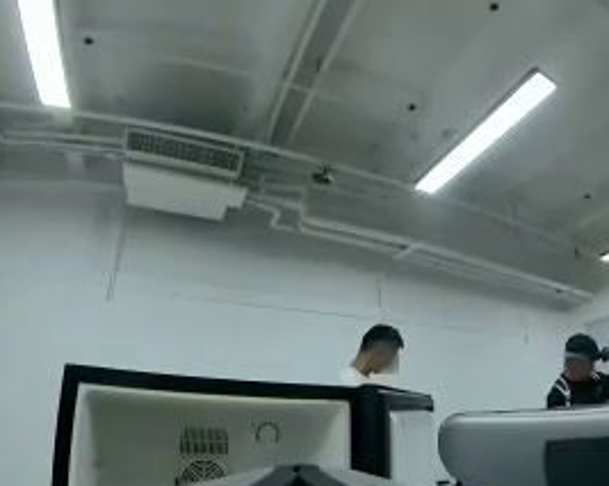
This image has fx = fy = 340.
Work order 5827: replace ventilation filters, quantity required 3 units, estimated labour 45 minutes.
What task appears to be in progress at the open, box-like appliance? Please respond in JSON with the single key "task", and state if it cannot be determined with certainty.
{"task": "Possibly placing something into or removing something from the open appliance, although this cannot be determined with certainty"}

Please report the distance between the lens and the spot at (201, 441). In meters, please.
0.52

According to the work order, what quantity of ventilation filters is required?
The work order requires 3 units.

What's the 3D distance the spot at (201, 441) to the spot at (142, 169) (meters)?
2.29

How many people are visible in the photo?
Two people are visible in the photo.

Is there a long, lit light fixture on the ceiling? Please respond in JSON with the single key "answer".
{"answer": "yes"}

